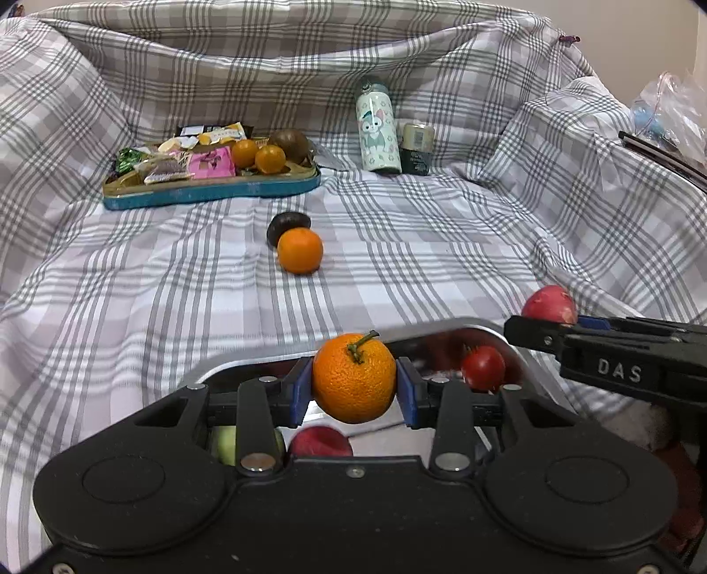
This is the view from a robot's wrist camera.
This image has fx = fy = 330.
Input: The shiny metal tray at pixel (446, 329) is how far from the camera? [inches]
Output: Maybe 9.6 in.
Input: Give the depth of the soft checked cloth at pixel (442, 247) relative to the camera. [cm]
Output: Maybe 35.7 cm.
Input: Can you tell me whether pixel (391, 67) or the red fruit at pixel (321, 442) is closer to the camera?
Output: The red fruit at pixel (321, 442) is closer to the camera.
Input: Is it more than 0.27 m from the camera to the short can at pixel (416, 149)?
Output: Yes.
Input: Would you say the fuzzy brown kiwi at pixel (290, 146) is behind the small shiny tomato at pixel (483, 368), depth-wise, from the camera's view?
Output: Yes.
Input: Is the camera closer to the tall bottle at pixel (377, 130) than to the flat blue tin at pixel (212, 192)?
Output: No.
